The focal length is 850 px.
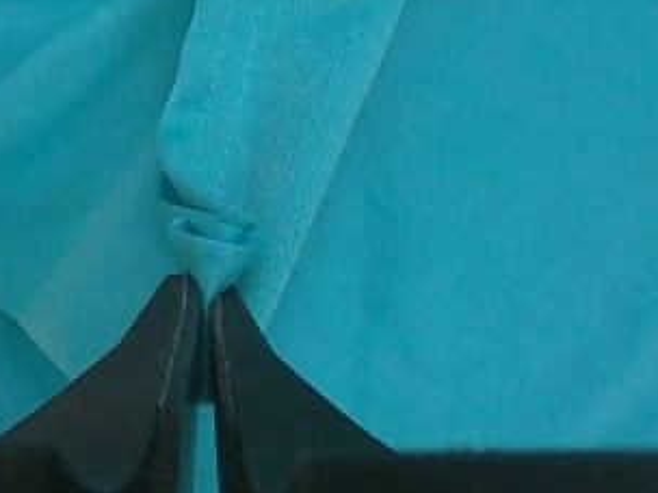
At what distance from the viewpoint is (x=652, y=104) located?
241 millimetres

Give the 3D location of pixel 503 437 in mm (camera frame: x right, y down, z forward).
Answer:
(46, 52, 243)

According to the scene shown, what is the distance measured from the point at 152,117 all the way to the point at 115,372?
110 mm

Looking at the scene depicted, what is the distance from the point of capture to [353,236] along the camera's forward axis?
227 millimetres

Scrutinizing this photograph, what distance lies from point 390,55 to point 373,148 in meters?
0.024

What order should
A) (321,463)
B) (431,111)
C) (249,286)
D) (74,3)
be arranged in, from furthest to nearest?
(431,111) → (74,3) → (249,286) → (321,463)

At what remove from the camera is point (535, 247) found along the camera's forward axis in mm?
237

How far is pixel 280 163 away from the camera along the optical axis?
16.4 centimetres

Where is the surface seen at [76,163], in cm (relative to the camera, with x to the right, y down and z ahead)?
(-6.0, -2.0, 19.5)

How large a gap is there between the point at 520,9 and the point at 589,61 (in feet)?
0.078

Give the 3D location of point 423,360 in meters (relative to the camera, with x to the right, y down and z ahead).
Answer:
(0.025, 0.030, 0.237)

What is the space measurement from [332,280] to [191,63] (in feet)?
0.272

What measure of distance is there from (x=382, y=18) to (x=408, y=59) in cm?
4.9

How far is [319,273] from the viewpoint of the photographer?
0.227 m

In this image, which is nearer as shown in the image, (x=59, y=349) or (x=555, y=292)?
(x=59, y=349)

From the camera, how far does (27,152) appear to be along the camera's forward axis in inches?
7.50

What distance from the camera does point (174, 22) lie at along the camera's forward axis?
0.195 metres

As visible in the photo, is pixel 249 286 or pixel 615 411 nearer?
pixel 249 286

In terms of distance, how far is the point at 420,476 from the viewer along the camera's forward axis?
0.112ft

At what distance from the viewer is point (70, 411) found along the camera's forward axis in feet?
0.278

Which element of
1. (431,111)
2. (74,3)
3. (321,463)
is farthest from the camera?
(431,111)

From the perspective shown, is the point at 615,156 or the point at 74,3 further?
the point at 615,156

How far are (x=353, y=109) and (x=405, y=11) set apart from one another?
59 mm
